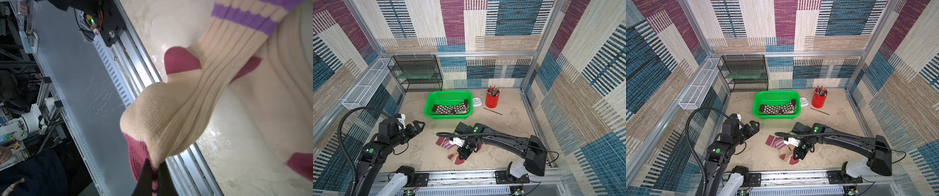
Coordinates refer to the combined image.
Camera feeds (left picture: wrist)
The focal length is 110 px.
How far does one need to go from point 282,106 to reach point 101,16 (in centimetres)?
36.0

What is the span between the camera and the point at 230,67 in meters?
0.133

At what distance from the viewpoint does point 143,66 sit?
9.55 inches

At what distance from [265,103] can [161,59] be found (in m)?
0.169

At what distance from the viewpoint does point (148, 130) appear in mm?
77

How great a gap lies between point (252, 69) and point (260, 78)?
16mm

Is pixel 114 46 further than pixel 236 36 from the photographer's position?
Yes

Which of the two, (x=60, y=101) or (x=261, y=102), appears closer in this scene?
(x=261, y=102)

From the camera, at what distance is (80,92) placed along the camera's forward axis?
15.99 inches

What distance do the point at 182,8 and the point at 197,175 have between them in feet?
0.969

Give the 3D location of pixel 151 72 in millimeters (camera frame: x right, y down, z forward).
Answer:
(-7, -50, 235)

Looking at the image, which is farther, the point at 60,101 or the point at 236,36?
the point at 60,101

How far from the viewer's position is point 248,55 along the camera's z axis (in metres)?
0.129

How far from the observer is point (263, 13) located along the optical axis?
0.371 ft

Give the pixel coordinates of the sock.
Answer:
(169, 110)

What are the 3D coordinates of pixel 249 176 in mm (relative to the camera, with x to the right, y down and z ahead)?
(156, 122, 181)

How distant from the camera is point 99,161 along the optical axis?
452mm

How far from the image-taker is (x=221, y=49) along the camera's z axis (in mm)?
136
